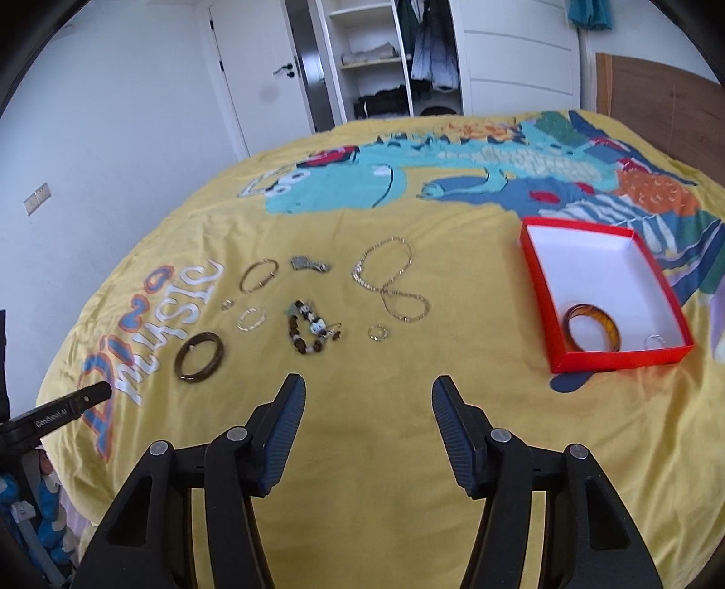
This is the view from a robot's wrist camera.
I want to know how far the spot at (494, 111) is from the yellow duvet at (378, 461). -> They're about 161.9 cm apart.
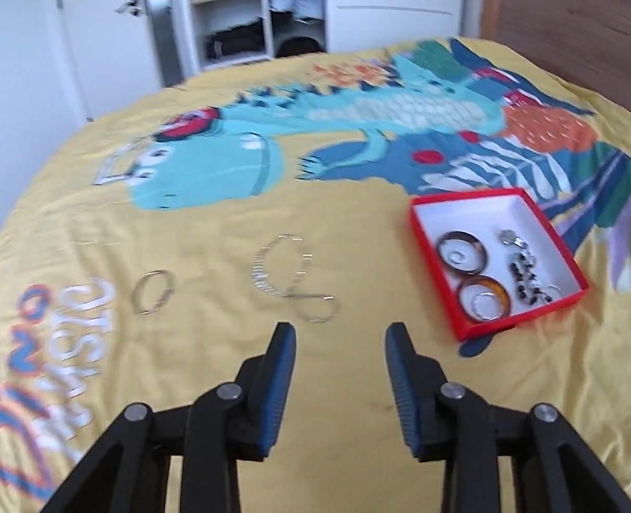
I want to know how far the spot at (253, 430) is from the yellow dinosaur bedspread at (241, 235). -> They're about 39.4 cm apart.
